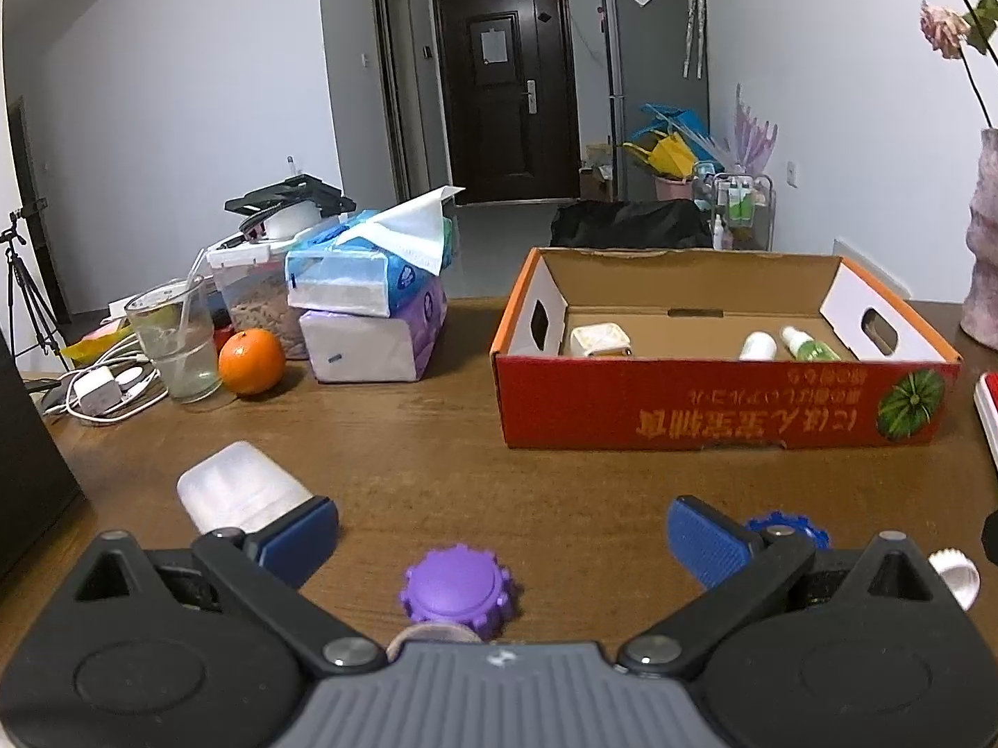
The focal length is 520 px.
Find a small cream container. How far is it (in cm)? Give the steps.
Location: (600, 340)
Endpoints: (570, 341), (630, 338)
Size in pixels = √((630 - 570)² + (341 - 338)²) = 60 px
Physical size ≈ 4.7 cm
Depth = focal length · physical size / size in pixels = 520 · 4.7 / 60 = 40.7 cm
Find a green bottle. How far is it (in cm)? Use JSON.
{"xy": [808, 346], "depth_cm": 37.0}
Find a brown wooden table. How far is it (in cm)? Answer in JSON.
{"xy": [437, 437], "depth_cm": 36.6}
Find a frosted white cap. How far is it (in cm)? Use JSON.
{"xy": [240, 489], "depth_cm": 26.5}
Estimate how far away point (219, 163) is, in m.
2.456
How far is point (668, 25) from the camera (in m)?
2.286
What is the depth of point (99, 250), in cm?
279.8
